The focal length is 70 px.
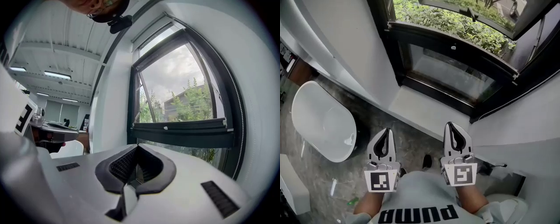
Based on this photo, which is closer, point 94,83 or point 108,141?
point 108,141

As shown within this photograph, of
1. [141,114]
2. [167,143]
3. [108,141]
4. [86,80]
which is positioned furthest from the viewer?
[86,80]

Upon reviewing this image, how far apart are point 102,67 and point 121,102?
6.343 ft

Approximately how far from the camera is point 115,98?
586 mm

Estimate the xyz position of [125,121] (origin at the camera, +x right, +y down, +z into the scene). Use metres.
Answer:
(-0.140, 0.092, 0.633)

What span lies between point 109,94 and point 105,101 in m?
0.07

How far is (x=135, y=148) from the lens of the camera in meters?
0.10

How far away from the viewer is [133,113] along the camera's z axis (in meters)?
0.65

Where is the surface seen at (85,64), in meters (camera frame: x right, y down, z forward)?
(-1.734, -1.536, 1.496)

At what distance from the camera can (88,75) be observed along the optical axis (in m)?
2.02

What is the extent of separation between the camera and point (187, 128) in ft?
0.98

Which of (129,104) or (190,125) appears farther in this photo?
(129,104)

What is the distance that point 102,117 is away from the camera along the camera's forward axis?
0.49 m

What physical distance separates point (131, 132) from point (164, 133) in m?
0.35

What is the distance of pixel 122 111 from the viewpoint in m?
0.62

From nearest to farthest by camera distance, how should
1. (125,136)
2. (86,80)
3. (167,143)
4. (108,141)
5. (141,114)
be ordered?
1. (167,143)
2. (108,141)
3. (125,136)
4. (141,114)
5. (86,80)

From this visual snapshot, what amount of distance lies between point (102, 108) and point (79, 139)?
8.038 ft

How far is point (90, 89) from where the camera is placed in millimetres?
2811

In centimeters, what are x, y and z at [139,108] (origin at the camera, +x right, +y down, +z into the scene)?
(-0.5, -3.8, 76.5)

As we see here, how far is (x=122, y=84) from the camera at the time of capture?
2.159 feet

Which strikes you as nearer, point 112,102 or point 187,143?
point 187,143

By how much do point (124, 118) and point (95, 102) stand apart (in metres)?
2.90

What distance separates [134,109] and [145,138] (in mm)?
300
